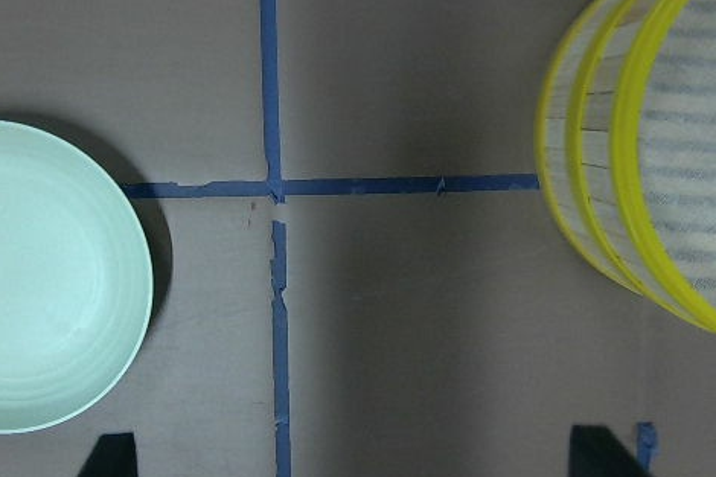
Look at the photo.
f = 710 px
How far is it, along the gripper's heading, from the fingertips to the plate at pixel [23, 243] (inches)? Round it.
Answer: roughly 12in
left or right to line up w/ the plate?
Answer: left
